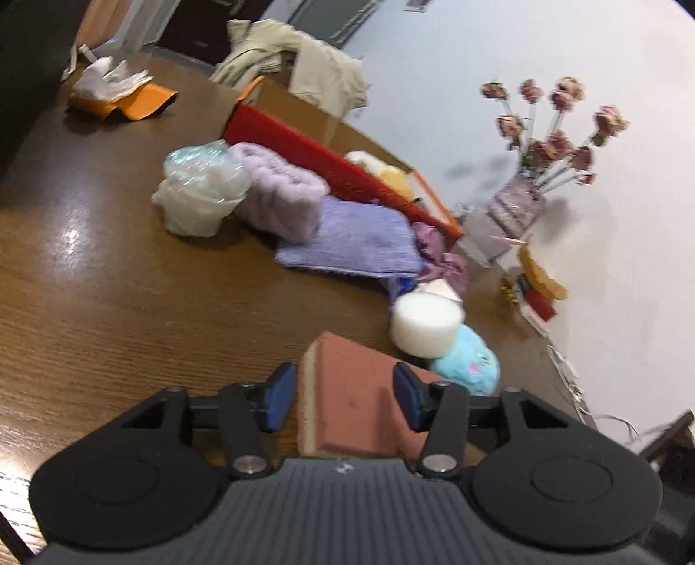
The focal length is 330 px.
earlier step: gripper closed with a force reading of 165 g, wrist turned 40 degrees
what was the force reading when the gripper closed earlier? the force reading was 165 g.
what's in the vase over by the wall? dried-looking pinkish flowers
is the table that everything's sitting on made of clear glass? no, it's brown and looks like wood
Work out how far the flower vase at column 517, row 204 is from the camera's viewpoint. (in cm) 77.5 centimetres
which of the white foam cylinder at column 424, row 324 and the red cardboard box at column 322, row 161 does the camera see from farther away The red cardboard box
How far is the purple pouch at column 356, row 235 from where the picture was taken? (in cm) 29.1 centimetres
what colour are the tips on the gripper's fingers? blue
